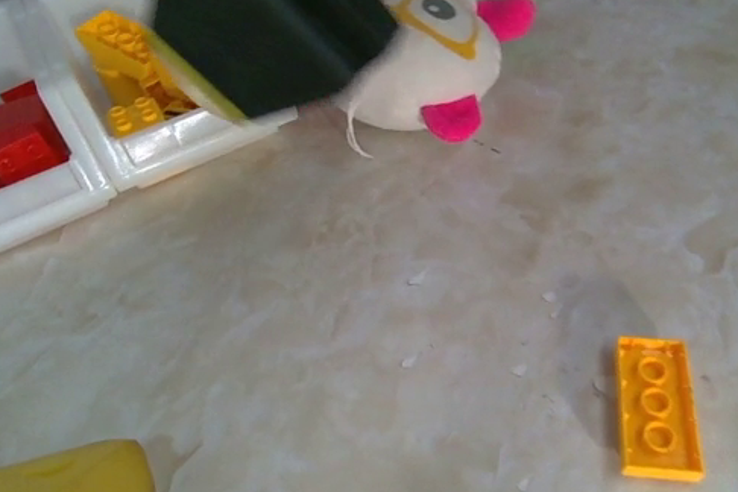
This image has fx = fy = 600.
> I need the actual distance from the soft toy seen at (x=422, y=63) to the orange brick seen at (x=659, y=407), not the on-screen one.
23.0 cm
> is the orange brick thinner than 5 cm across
Yes
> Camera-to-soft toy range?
35.5 cm
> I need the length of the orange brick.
6.5 cm
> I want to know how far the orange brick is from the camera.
26.4 cm
